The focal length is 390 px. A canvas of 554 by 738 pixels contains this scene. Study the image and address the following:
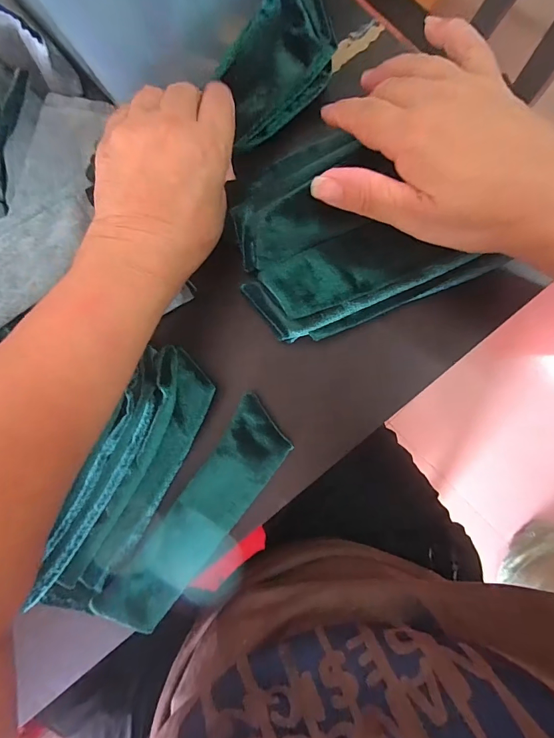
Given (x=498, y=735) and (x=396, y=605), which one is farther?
(x=396, y=605)

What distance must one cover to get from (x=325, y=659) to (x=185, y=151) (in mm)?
315

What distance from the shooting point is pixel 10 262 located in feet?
0.760

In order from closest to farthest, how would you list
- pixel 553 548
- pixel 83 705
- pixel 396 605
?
1. pixel 396 605
2. pixel 83 705
3. pixel 553 548

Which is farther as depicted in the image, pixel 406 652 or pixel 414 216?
pixel 406 652

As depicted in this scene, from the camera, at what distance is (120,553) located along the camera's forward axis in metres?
0.275

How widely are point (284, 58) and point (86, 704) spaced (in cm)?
60.6

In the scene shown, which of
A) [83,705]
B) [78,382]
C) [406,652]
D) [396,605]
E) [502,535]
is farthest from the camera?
[502,535]

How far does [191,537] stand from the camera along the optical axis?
0.272 meters

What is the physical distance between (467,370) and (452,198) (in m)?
0.800

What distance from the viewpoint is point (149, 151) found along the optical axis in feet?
0.671

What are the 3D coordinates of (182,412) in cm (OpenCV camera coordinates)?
(-6.4, 2.9, 26.4)

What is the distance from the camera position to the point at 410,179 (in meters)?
0.199

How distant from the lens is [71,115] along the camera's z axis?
274mm

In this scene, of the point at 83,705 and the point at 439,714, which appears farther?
the point at 83,705

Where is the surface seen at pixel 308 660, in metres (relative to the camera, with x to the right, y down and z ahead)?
(0.020, 0.186, 0.255)

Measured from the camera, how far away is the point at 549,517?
883 mm

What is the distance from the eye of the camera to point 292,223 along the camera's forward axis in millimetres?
228

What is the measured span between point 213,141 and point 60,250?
120mm

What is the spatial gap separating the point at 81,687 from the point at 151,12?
0.587 m

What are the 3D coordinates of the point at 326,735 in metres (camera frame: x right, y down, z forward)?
(0.027, 0.200, 0.219)

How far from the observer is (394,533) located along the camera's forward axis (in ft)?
1.314

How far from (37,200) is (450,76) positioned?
257 millimetres
